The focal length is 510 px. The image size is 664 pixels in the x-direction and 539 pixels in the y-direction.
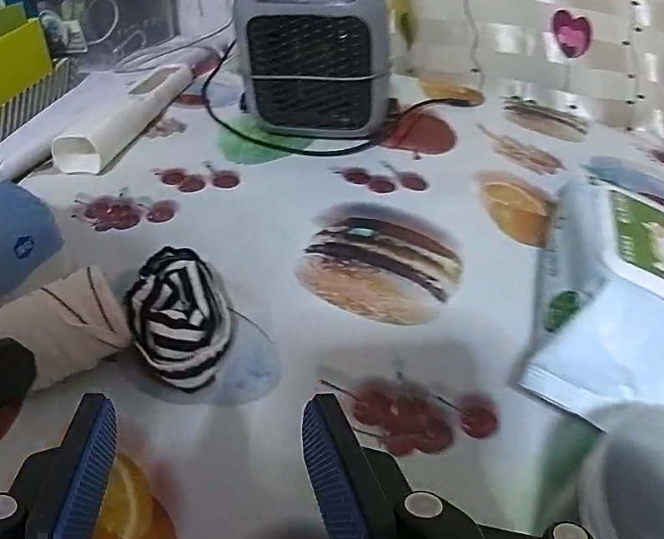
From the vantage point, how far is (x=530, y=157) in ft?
1.364

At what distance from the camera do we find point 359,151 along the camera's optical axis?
16.07 inches

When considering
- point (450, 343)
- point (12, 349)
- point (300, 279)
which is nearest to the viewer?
point (12, 349)

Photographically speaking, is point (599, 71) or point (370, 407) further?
point (599, 71)

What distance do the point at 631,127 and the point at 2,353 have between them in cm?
61.7

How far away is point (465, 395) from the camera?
23.8 centimetres

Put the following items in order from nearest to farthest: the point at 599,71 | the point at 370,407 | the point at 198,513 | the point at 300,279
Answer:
the point at 198,513 < the point at 370,407 < the point at 300,279 < the point at 599,71

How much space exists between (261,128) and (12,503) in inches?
15.60

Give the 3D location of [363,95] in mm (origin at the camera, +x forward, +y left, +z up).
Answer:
(383, -29, 133)

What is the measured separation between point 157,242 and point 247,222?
61 millimetres

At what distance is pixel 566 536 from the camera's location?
74mm

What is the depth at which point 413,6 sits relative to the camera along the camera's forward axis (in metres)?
0.517

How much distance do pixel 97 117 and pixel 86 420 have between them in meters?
0.361

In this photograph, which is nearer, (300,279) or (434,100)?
(300,279)

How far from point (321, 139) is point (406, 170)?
82 mm

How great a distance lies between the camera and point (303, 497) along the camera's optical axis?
0.197 m

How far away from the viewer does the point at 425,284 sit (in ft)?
0.964

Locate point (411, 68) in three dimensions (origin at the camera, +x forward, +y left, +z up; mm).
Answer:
(561, -101, 229)

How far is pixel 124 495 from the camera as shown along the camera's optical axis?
190mm

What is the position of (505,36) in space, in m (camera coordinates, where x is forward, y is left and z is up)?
(0.487, -0.197, 0.242)

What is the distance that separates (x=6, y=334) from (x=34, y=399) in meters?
0.042

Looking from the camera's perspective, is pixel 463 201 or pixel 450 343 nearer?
pixel 450 343

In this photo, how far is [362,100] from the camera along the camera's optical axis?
0.386 metres
